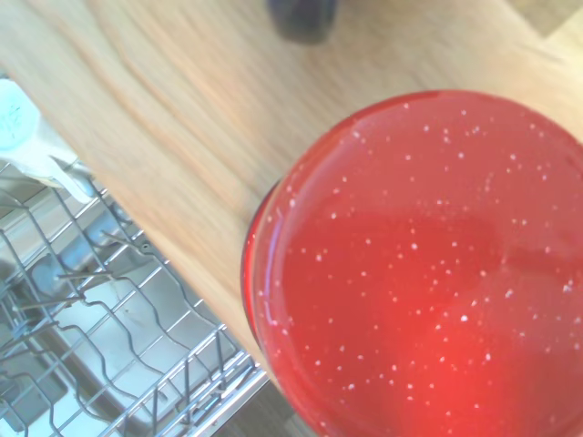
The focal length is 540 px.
Input: How far are point x=259, y=156 and point x=245, y=19 from each other (centimetres)?
Output: Close to 5.2 centimeters.
Input: How much distance separates the camera from point x=290, y=150 (centimetres)?
Output: The depth is 20.5 centimeters.
Input: What's the z-distance of point x=259, y=156 from the camera (centimetres)?
Output: Somewhere near 20.6 centimeters.
Input: How far back from the lens is point x=364, y=81 (centimetres)?
Output: That's 20.5 centimeters.
Input: Where along the depth axis is point x=45, y=106, counting from the camera (centimetres)?
Output: Point x=45, y=106 sits about 21.2 centimeters away.
Input: Could you estimate how far point x=234, y=282 is from the camera (centimetres)?
Output: Around 20.3 centimeters.
